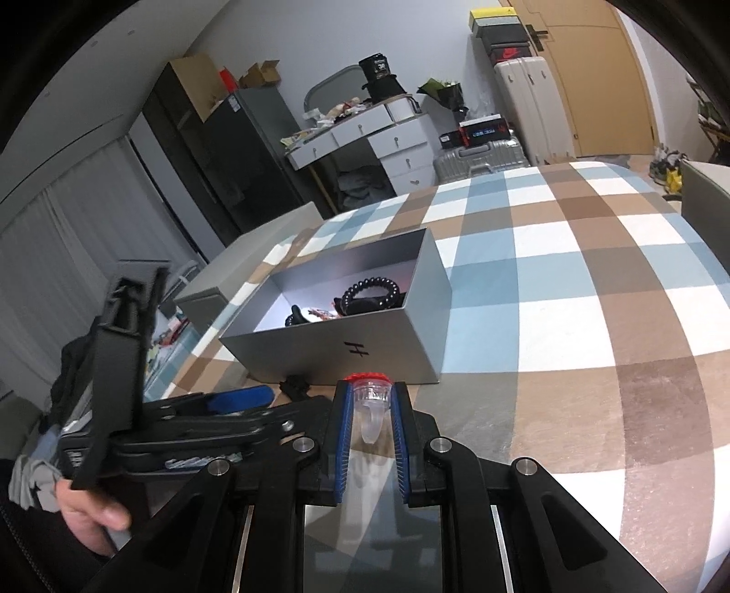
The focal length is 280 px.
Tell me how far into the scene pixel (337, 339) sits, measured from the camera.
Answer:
about 170 mm
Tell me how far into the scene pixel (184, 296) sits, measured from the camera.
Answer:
about 643 mm
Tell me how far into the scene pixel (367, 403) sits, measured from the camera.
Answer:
about 122 mm
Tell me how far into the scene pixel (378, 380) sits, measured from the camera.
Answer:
about 123 mm
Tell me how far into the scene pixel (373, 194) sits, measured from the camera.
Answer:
about 1866 mm
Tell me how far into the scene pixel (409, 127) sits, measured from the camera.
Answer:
about 1336 mm
